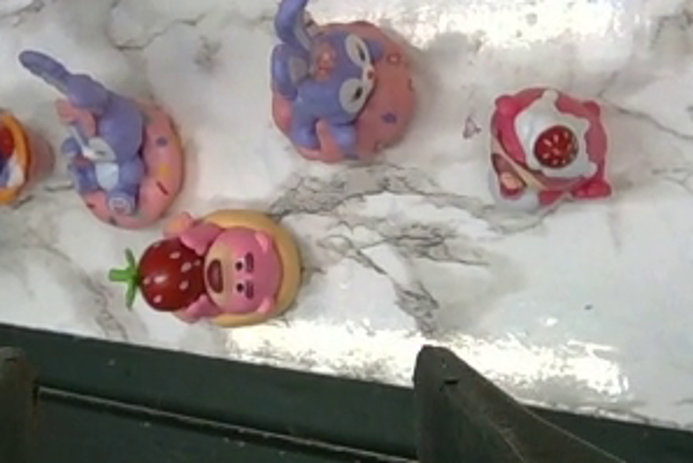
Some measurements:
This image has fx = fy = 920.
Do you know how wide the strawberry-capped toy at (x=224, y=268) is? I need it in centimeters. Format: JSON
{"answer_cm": 4.5}

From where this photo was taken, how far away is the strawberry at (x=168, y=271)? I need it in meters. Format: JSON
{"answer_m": 0.383}

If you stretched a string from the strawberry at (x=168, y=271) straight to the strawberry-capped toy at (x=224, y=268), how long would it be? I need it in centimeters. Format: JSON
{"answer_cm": 2.3}

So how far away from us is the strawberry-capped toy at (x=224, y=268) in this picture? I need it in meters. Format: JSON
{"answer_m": 0.383}

